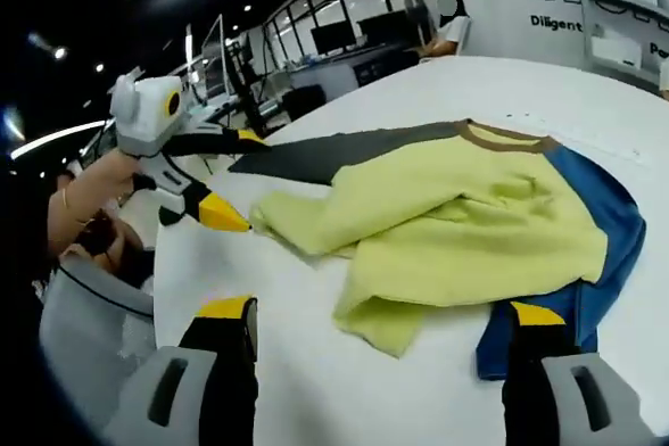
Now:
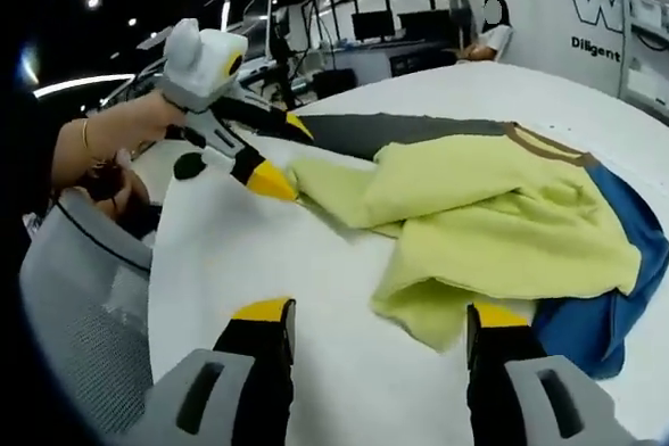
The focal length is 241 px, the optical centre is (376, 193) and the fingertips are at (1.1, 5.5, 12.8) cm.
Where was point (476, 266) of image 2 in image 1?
[424, 278]
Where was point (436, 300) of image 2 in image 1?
[392, 314]
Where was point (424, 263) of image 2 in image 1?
[374, 281]
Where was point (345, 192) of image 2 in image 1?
[303, 222]
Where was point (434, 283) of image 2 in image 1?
[381, 300]
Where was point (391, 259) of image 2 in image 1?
[347, 280]
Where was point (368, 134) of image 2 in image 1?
[325, 158]
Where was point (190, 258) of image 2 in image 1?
[184, 299]
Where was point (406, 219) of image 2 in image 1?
[360, 239]
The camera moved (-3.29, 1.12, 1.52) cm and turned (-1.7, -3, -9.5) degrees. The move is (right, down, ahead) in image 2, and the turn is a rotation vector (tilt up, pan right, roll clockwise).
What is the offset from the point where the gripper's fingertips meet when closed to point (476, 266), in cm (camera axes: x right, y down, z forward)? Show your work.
Same point in image 1: (424, 278)
Lens distortion: too large to triangulate
Estimated depth ~ 14.0 cm
Right of the camera ~ 6.4 cm
Down from the camera ~ 4.7 cm
From the fingertips = (right, down, depth) - fingertips = (6.4, 4.7, 14.0) - (1.1, 5.5, 12.8) = (5.3, -0.8, 1.2) cm
Would the fingertips close on that exact spot? no
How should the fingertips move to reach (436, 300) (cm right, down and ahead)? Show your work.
Same point in image 1: (392, 314)
Lens distortion: too large to triangulate
Estimated depth ~ 13.5 cm
Right of the camera ~ 3.7 cm
Down from the camera ~ 6.6 cm
From the fingertips = (right, down, depth) - fingertips = (3.7, 6.6, 13.5) - (1.1, 5.5, 12.8) = (2.6, 1.1, 0.7) cm
Would the fingertips close on that exact spot? maybe
